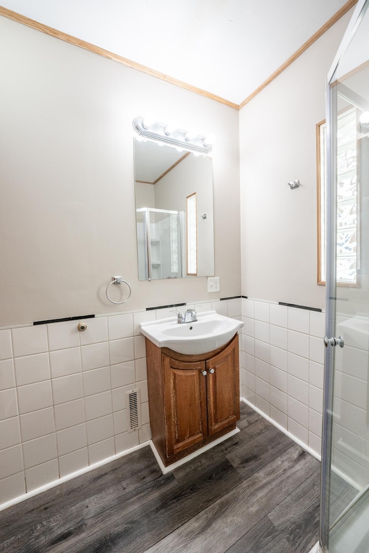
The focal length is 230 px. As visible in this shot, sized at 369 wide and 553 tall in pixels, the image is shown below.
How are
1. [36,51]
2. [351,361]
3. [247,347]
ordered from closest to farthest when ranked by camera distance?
[351,361]
[36,51]
[247,347]

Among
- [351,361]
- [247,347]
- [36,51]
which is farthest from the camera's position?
[247,347]

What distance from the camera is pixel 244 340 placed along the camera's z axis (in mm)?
2029

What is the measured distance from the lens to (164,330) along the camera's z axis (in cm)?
147

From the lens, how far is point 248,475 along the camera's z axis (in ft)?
4.43

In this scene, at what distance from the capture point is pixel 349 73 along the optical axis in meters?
0.95

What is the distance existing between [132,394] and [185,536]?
73 cm

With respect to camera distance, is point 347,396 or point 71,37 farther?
point 71,37

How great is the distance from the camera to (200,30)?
1.29 m

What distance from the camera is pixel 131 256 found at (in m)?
1.51

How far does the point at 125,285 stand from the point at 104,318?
248 mm

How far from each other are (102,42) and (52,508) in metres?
2.60

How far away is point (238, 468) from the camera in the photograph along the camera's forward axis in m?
1.40

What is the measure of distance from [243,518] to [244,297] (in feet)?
4.45

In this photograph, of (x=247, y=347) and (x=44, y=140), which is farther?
(x=247, y=347)

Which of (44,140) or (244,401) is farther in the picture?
(244,401)

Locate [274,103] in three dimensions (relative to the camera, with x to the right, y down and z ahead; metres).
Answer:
(0.63, -1.21, 1.61)

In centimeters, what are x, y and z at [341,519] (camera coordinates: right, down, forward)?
(68, 106, 100)

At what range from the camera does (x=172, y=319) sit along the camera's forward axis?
1.66 metres

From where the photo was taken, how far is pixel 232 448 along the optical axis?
60.9 inches

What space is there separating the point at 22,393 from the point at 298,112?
233 centimetres

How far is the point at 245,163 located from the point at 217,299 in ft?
3.75

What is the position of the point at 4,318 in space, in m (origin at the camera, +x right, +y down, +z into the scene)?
(-0.94, 0.22, 1.20)
